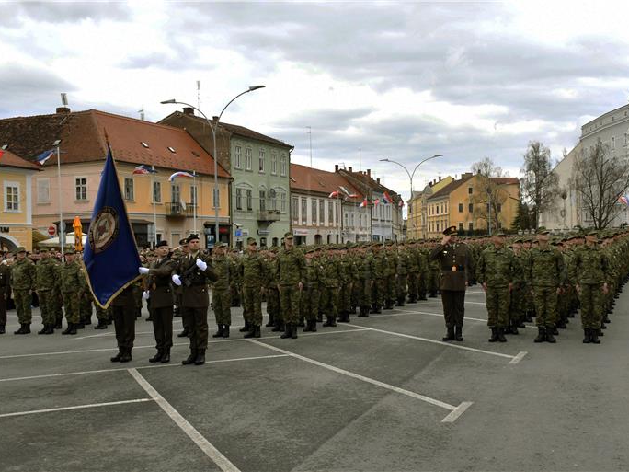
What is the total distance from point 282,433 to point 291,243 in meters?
6.98

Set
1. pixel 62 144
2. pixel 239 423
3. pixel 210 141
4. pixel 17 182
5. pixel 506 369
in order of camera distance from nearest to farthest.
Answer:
1. pixel 239 423
2. pixel 506 369
3. pixel 17 182
4. pixel 62 144
5. pixel 210 141

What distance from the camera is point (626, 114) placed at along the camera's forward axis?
79.2 m

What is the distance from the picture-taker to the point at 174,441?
5.90m

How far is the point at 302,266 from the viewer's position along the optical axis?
12787mm

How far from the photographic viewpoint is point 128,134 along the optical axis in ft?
152

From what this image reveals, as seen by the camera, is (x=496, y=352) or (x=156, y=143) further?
(x=156, y=143)

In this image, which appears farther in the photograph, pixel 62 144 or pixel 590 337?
pixel 62 144

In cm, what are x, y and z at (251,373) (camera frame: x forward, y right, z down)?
(897, -88, 191)

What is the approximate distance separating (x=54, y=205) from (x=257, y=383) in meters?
38.5

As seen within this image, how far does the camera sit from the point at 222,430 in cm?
623

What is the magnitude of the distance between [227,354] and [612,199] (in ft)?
218

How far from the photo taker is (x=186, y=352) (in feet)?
36.0

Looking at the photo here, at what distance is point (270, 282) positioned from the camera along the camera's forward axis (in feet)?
43.2

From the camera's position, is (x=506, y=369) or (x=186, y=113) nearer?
(x=506, y=369)

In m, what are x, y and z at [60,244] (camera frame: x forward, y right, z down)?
(31.12, -12.39, 0.40)

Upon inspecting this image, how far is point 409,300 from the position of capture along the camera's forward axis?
20.4 m

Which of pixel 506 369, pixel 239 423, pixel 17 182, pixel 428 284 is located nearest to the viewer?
pixel 239 423

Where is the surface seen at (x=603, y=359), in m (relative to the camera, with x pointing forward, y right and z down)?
(9.88, 4.41, 1.88)

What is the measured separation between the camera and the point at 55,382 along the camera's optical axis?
863 centimetres

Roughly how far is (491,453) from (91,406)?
4.38m

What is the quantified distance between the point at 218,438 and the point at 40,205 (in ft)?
135

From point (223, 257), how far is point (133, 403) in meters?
6.84
